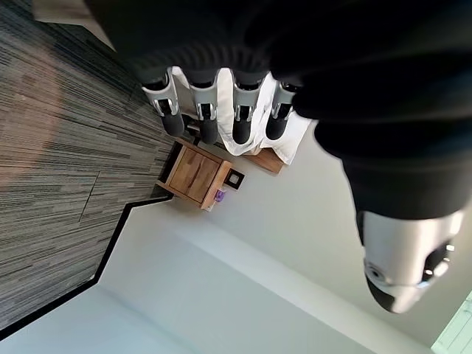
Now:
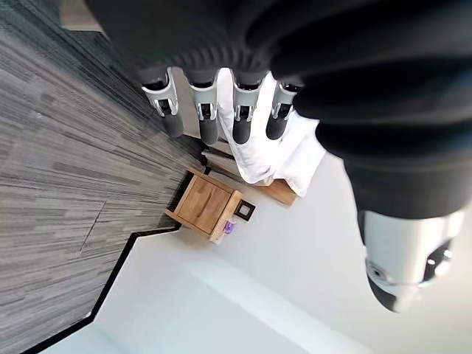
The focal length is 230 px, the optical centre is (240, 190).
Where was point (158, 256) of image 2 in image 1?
[153, 224]
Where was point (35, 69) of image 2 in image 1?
[14, 52]
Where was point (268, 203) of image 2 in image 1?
[256, 171]
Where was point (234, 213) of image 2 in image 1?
[224, 182]
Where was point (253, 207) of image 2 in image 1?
[242, 176]
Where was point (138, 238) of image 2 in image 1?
[132, 208]
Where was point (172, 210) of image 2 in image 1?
[163, 181]
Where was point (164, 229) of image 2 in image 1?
[158, 199]
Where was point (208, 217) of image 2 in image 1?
[199, 187]
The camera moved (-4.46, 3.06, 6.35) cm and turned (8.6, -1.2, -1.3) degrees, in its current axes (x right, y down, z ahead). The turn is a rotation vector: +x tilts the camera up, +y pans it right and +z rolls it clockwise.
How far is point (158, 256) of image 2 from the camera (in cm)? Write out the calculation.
Match in image 1: (153, 224)
Lens distortion: small
With the camera's turn undone = (153, 224) rotated by (-8.6, 1.2, 1.3) degrees = (154, 258)
Parallax in x = 154 - 158 = -4 px, too small to triangulate
Depth ≈ 134.2 cm
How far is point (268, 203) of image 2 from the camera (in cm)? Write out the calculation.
Match in image 1: (256, 171)
Lens distortion: small
With the camera's turn undone = (256, 171) rotated by (-8.6, 1.2, 1.3) degrees = (261, 206)
Parallax in x = 261 - 268 = -7 px, too small to triangulate
Depth ≈ 175.4 cm
